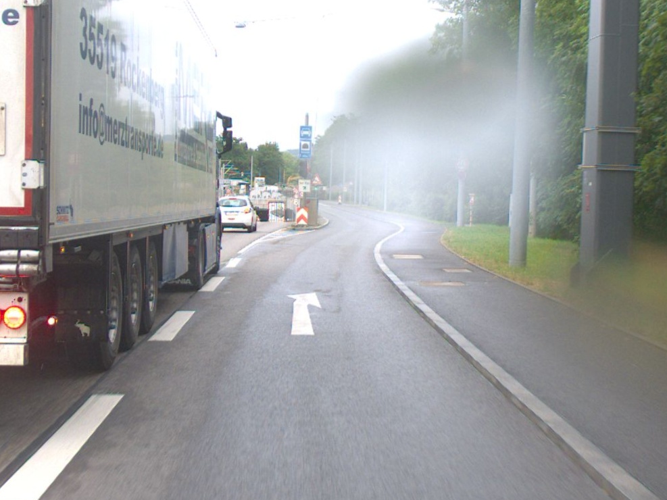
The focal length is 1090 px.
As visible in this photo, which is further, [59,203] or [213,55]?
[213,55]

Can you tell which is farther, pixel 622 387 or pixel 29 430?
pixel 622 387

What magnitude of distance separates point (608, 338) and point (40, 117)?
723 cm

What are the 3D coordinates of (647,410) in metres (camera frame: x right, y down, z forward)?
(2.17, 1.05, 7.64)

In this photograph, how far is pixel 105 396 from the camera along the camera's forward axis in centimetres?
820

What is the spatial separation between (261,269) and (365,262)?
3367 millimetres

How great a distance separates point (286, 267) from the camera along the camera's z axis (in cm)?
2307

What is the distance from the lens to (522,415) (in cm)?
774

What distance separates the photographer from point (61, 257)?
26.8 feet

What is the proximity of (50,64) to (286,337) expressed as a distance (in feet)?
19.1

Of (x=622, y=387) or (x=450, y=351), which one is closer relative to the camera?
(x=622, y=387)

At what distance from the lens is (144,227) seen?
10.7 m

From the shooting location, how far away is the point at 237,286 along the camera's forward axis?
705 inches

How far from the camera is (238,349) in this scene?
10.9 meters

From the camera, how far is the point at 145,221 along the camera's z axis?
34.5 feet

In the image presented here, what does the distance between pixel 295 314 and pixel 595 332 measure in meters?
3.93

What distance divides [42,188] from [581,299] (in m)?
10.0

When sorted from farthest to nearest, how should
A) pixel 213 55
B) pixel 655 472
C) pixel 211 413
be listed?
pixel 213 55 → pixel 211 413 → pixel 655 472

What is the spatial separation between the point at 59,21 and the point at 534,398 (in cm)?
419

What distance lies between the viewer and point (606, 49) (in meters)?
16.6

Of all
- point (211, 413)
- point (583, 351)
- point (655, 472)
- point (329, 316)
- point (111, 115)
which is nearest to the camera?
point (655, 472)

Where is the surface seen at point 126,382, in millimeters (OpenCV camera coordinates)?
(-1667, 1020, 8837)

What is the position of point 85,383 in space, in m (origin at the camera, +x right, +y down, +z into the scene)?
(-1.98, 1.01, 8.74)
